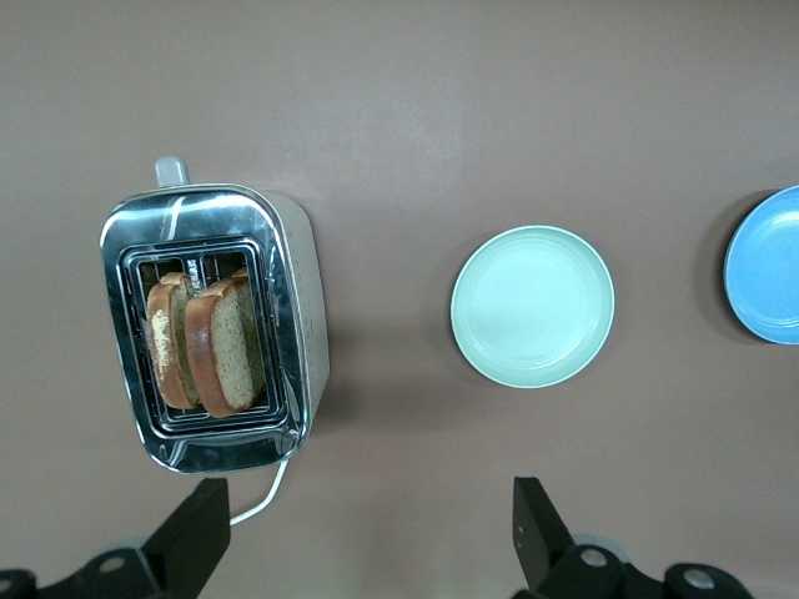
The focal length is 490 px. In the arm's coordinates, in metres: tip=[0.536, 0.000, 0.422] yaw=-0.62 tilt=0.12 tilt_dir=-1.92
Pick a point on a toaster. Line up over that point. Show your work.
Toaster: pixel (204, 231)
Where the gripper would land: (383, 284)
Offset right in the picture ~ -0.141 m
Offset up in the picture ~ 0.077 m
Picture right, in the arm's axes = (cos(yaw), sin(yaw)) = (cos(-0.62), sin(-0.62)) = (0.814, -0.581)
Picture up, in the arm's axes = (-sin(yaw), cos(yaw)) = (0.581, 0.814)
Move = offset right * picture right + offset up * picture up = -0.141 * (0.814, -0.581) + 0.077 * (0.581, 0.814) = (-0.070, 0.145) m
Goal = tip + move = (0.536, 0.000) + (-0.070, 0.145) = (0.466, 0.145) m
Distance to move = sqrt((-0.070)**2 + 0.145**2) = 0.161 m
Lined up before moving (within 0.02 m)? 0.161 >= 0.02, so no
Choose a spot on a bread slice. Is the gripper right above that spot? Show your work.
Bread slice: pixel (167, 298)
Where the gripper would land: (383, 284)
Offset right in the picture ~ -0.160 m
Offset up in the picture ~ 0.028 m (as if seen from straight overhead; perspective puts the point's pixel below the landing spot)
Picture right, in the arm's axes = (cos(yaw), sin(yaw)) = (cos(-0.62), sin(-0.62)) = (0.814, -0.581)
Picture up, in the arm's axes = (-sin(yaw), cos(yaw)) = (0.581, 0.814)
Move = offset right * picture right + offset up * picture up = -0.160 * (0.814, -0.581) + 0.028 * (0.581, 0.814) = (-0.114, 0.116) m
Goal = tip + move = (0.536, 0.000) + (-0.114, 0.116) = (0.422, 0.116) m
Distance to move = sqrt((-0.114)**2 + 0.116**2) = 0.163 m
Lined up (within 0.02 m)? 0.163 >= 0.02, so no
